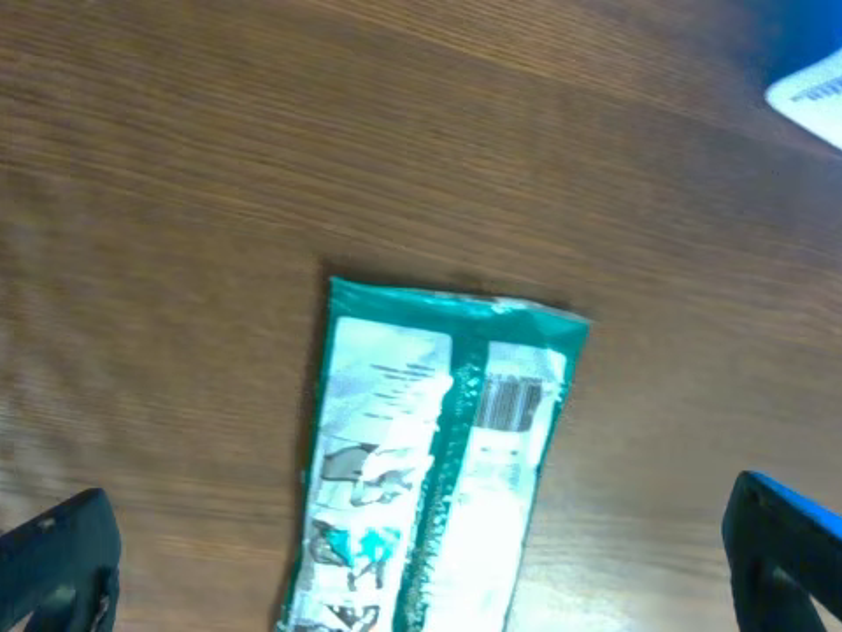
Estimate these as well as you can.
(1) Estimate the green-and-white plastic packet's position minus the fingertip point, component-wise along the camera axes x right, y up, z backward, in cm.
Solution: (2.1, 0.8, -20.1)
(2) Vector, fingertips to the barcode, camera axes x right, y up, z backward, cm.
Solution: (5.7, -0.7, -21.2)
